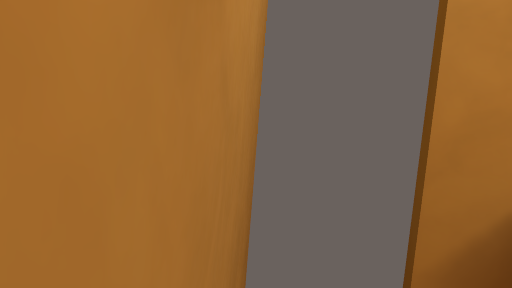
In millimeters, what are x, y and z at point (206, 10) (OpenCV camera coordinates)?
(-55, -148, 501)

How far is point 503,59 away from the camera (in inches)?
66.81

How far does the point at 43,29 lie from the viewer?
168 millimetres

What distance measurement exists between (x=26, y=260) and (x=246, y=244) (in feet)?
5.813

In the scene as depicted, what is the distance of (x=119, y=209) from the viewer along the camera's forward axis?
0.269m

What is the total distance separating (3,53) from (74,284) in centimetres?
11.8

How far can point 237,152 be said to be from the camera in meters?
1.065

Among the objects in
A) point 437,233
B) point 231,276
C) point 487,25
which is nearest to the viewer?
point 231,276

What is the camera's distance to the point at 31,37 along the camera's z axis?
16.1 cm

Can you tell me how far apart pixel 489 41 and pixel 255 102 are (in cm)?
90.7

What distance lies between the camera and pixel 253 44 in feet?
4.254

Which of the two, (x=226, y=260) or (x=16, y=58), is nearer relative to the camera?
(x=16, y=58)

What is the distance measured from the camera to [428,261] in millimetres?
1812

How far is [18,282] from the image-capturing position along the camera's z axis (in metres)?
0.166

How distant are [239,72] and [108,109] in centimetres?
72.2

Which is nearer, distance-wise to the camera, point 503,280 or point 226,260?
point 226,260

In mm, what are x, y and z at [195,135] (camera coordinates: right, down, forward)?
(-67, -9, 499)

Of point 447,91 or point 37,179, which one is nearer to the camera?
point 37,179

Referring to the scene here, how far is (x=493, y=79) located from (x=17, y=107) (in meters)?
1.851

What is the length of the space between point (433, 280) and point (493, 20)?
1033mm

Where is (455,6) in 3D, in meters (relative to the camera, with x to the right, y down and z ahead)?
(0.743, -0.512, 1.683)

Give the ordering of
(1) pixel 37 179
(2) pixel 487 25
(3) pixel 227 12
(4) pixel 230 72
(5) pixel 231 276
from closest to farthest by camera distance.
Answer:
(1) pixel 37 179, (3) pixel 227 12, (4) pixel 230 72, (5) pixel 231 276, (2) pixel 487 25

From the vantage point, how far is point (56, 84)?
0.181 metres
